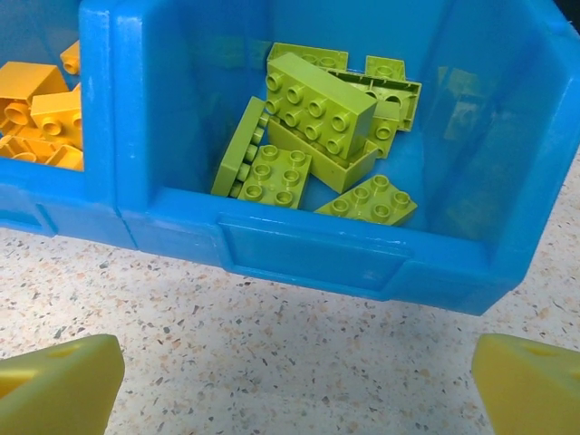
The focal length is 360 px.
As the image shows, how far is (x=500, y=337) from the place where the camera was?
0.085 metres

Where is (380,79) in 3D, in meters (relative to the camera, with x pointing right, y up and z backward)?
(0.059, 0.094, -0.235)

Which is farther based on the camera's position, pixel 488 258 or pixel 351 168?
pixel 351 168

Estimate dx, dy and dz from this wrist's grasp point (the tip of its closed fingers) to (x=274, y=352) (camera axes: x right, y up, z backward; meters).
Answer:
(-0.009, -0.024, -0.066)

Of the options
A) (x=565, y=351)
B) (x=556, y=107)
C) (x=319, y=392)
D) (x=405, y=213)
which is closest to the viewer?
(x=565, y=351)

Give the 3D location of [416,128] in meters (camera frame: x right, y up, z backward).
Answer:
(0.089, 0.066, -0.253)

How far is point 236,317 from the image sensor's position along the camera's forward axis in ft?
0.551

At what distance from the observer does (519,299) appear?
0.183 meters

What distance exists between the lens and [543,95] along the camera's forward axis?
4.49 inches

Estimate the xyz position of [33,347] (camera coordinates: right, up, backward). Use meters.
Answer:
(-0.113, -0.056, -0.154)

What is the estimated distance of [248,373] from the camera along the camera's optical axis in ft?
0.501

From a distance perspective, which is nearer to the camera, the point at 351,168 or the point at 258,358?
the point at 258,358

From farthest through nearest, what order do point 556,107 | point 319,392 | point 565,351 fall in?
1. point 319,392
2. point 556,107
3. point 565,351

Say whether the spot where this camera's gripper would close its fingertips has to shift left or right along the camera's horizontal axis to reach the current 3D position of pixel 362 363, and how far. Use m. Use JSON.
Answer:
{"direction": "right", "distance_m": 0.031}

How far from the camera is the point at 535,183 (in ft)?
0.372

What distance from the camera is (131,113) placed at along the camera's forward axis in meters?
0.122

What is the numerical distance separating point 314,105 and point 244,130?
4.2 cm

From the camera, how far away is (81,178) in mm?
141

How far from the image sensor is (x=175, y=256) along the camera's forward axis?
161 mm

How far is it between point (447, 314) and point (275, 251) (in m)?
0.097

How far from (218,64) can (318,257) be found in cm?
11.6

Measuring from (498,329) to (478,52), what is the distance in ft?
0.449

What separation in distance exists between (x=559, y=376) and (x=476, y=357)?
27 mm

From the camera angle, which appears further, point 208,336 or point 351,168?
point 351,168

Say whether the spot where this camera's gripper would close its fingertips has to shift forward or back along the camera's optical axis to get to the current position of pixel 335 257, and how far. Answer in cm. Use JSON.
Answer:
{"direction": "forward", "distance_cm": 4.4}

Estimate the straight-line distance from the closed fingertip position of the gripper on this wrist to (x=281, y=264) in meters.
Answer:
0.058

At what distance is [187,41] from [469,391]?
0.629ft
